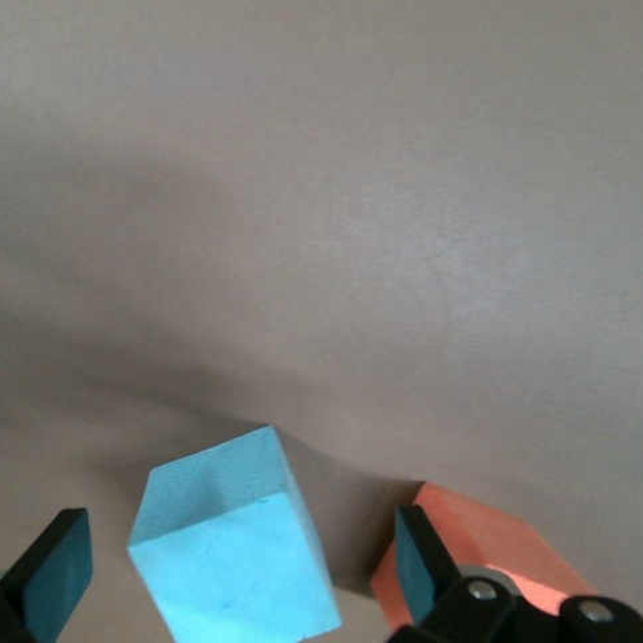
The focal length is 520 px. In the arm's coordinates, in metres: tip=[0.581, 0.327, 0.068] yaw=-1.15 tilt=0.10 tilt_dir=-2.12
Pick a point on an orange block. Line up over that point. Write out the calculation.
Orange block: at (477, 552)
Where the gripper would land: (244, 447)
Gap right in the picture ≈ 0.087 m
Gap up in the picture ≈ -0.035 m
Picture right, in the arm's axes = (cos(yaw), sin(yaw)) = (cos(-1.15), sin(-1.15)) = (0.408, -0.913)
Picture up, in the arm's axes = (-sin(yaw), cos(yaw)) = (0.913, 0.408)
Move = gap right · picture right + gap up · picture up = 0.087 · (0.408, -0.913) + (-0.035) · (0.913, 0.408) = (0.004, -0.094) m
Target = tip + move = (0.581, 0.327) + (0.004, -0.094) = (0.585, 0.233) m
Distance to move = √(0.004² + (-0.094)²) = 0.094 m
Lined up already (within 0.02 m)? 0.094 ≥ 0.02, so no
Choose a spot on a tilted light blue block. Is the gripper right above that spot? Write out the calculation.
Tilted light blue block: at (233, 549)
Where the gripper would land: (244, 447)
Gap right in the picture ≈ -0.004 m
Gap up in the picture ≈ -0.022 m
Picture right, in the arm's axes = (cos(yaw), sin(yaw)) = (cos(-1.15), sin(-1.15)) = (0.408, -0.913)
Picture up, in the arm's axes = (-sin(yaw), cos(yaw)) = (0.913, 0.408)
Move = gap right · picture right + gap up · picture up = -0.004 · (0.408, -0.913) + (-0.022) · (0.913, 0.408) = (-0.022, -0.005) m
Target = tip + move = (0.581, 0.327) + (-0.022, -0.005) = (0.559, 0.322) m
Distance to move = √((-0.022)² + (-0.005)²) = 0.023 m
Lined up (within 0.02 m)? 0.023 ≥ 0.02, so no
